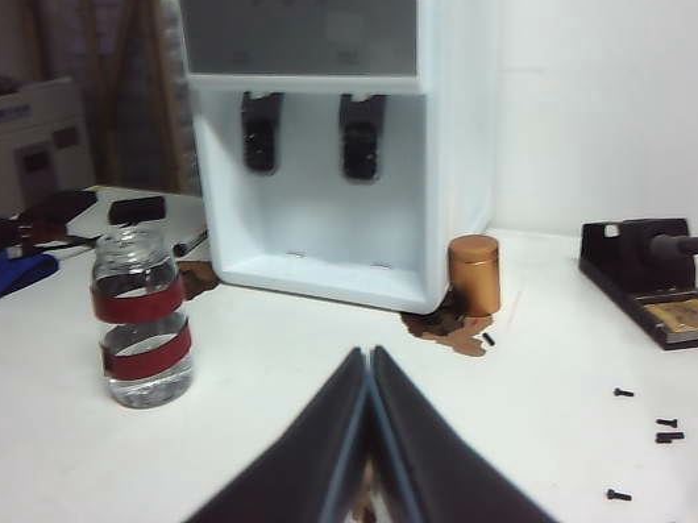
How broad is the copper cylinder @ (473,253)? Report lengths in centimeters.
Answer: That'd be about 4.5 centimeters.
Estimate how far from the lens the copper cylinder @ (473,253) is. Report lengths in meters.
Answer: Looks like 0.556 meters.
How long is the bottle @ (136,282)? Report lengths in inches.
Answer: Somewhere around 5.4 inches.
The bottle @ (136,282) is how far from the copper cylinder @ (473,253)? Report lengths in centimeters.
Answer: 29.4 centimeters
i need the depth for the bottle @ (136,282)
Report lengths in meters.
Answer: Roughly 0.431 meters.
